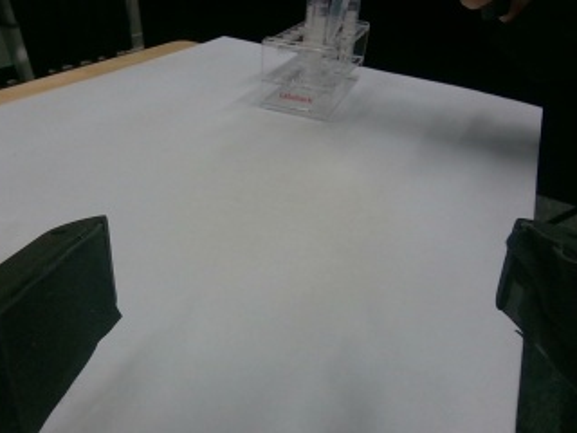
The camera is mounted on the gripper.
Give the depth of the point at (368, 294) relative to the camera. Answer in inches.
9.1 inches from the camera.
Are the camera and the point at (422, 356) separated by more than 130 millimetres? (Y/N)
Y.
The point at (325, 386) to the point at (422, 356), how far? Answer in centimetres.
roughly 5.4 centimetres
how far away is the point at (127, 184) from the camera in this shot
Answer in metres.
Its depth is about 0.302 metres.
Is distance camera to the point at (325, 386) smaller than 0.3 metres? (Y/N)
Y.
